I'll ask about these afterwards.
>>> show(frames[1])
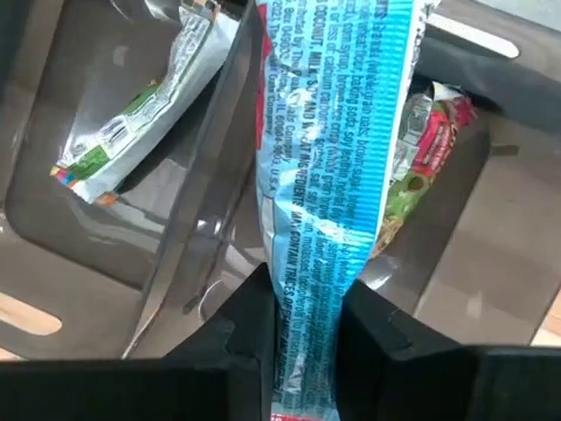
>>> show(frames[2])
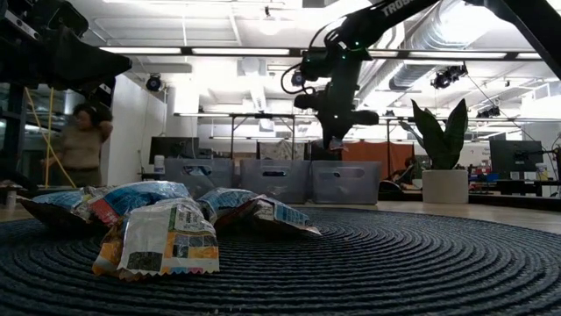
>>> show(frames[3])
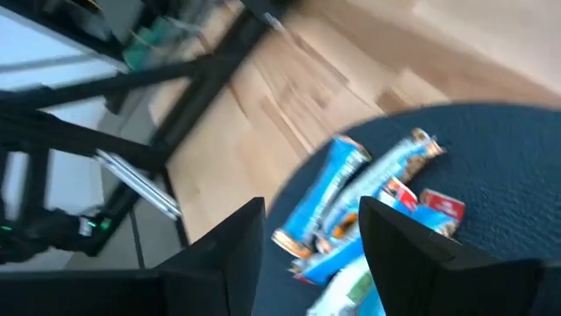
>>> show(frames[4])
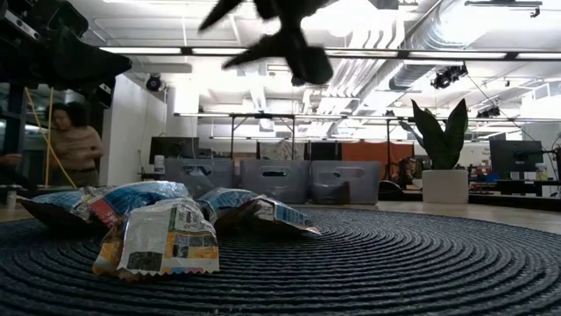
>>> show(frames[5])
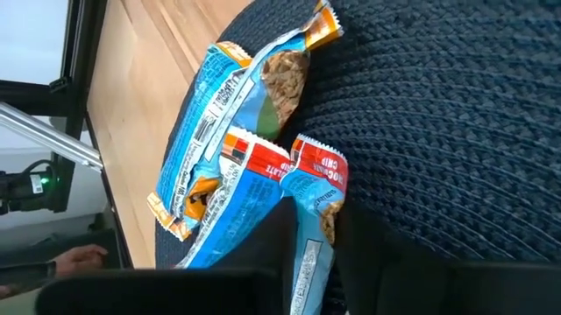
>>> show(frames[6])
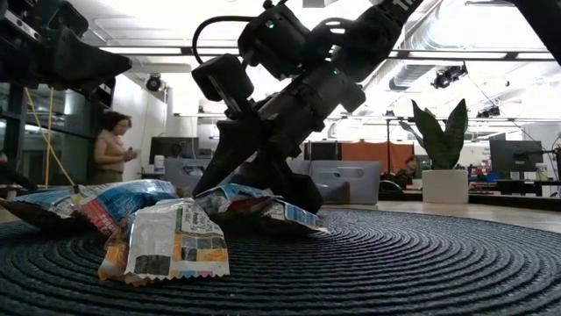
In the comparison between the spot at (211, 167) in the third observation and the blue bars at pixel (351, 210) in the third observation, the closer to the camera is the blue bars at pixel (351, 210) in the third observation.
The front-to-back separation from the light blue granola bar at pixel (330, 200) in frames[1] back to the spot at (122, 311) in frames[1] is 16.3 centimetres.
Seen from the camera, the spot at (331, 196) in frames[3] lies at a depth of 26.7 centimetres.
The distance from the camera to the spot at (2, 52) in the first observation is 21.4 centimetres.
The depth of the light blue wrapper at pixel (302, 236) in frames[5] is 9.5 centimetres.
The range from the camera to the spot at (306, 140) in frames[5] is 10.7 centimetres.
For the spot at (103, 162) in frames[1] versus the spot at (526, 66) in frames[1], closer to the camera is the spot at (526, 66) in frames[1].
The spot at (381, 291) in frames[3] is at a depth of 8.6 centimetres.
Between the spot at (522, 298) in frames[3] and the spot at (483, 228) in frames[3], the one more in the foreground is the spot at (522, 298) in frames[3].
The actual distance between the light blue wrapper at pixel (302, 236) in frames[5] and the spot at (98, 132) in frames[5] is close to 37.3 centimetres.
